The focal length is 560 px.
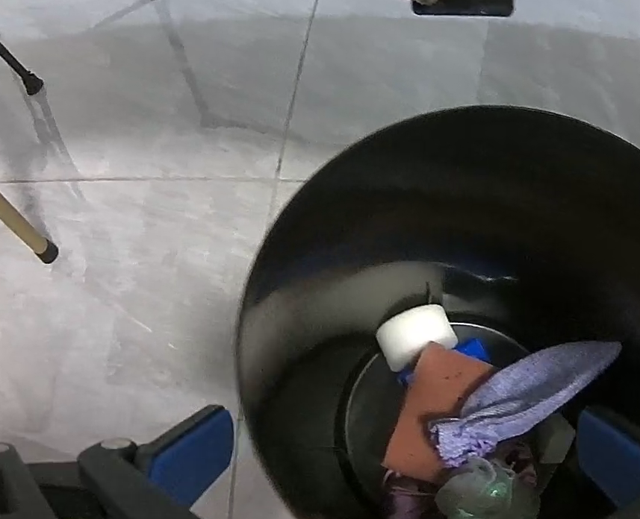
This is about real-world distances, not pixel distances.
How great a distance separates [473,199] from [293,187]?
28.8cm

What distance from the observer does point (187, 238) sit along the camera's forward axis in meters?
0.554

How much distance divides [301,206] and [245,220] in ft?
1.059

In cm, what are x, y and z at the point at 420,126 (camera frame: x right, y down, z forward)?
(4.4, -6.0, 24.3)

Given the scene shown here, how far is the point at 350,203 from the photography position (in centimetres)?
26.7

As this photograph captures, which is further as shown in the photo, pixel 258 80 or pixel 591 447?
pixel 258 80

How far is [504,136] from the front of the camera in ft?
0.824

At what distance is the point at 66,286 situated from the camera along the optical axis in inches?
21.72

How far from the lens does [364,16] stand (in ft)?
2.164

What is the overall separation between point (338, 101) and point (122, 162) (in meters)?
0.255

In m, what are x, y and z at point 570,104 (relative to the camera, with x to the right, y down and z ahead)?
(0.277, -0.179, 0.566)

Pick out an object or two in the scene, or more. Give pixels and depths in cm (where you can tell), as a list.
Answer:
- purple cloth [529,393]: 34.2 cm
- orange sponge [437,411]
- green wad [489,505]: 29.0 cm
- black round trash bin [560,195]: 27.4 cm
- white roll [417,334]: 42.1 cm

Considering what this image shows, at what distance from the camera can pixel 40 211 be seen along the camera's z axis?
599mm

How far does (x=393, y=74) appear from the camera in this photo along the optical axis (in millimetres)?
610

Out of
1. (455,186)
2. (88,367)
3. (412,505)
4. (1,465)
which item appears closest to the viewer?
(1,465)

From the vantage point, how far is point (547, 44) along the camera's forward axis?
608 mm

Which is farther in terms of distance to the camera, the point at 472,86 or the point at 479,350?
the point at 472,86

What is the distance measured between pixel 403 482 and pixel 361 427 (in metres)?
0.079
